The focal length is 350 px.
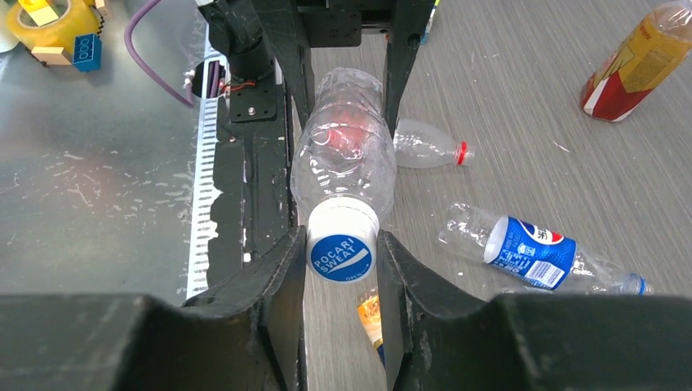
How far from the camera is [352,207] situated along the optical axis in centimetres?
14.9

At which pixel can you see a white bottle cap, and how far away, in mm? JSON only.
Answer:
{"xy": [340, 245], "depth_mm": 139}

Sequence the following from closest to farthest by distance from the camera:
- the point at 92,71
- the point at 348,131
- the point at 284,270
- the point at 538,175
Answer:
the point at 284,270, the point at 348,131, the point at 538,175, the point at 92,71

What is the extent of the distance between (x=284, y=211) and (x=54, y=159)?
35.5cm

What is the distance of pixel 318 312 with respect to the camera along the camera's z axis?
409 mm

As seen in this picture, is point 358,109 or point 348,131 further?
point 358,109

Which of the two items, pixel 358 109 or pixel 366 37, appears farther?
pixel 366 37

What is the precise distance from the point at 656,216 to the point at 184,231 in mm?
602

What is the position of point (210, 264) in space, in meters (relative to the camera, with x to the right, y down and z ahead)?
(-0.169, 0.083, 0.432)

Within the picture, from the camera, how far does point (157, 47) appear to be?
0.598 m

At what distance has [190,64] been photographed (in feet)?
1.895

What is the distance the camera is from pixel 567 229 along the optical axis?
17.28 inches

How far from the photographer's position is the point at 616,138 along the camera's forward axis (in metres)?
0.492

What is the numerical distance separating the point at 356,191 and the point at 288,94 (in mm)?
429

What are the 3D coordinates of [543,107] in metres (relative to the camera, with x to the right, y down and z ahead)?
(0.291, -0.133, 0.519)

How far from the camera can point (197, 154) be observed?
50.2 cm

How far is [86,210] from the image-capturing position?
0.471m

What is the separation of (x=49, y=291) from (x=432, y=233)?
1.564 ft
